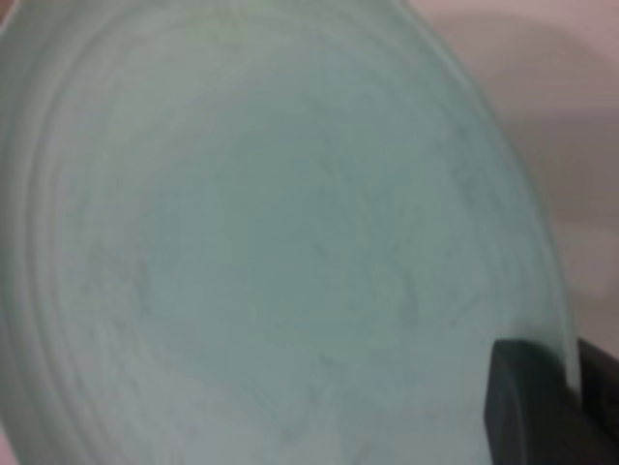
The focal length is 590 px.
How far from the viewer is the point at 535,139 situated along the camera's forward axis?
6.63 inches

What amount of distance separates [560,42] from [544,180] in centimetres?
3.8

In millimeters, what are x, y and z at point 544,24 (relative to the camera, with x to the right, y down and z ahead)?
(68, -60, 168)

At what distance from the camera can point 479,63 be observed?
18.3cm

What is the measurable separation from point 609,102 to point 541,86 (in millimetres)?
20

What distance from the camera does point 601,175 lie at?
0.507 ft

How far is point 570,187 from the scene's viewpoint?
16.0cm

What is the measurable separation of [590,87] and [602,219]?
0.035 m

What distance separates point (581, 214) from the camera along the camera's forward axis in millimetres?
158

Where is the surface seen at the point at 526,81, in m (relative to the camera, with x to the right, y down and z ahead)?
(0.064, -0.045, 0.170)

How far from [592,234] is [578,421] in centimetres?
7.6

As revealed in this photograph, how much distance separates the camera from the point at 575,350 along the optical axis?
0.118 metres

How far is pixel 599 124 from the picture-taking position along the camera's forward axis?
0.155m

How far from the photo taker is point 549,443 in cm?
8.7

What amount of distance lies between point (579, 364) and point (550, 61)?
9.0 cm

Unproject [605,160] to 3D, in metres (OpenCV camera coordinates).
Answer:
(0.078, -0.020, 0.154)

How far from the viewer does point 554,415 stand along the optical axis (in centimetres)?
9.5
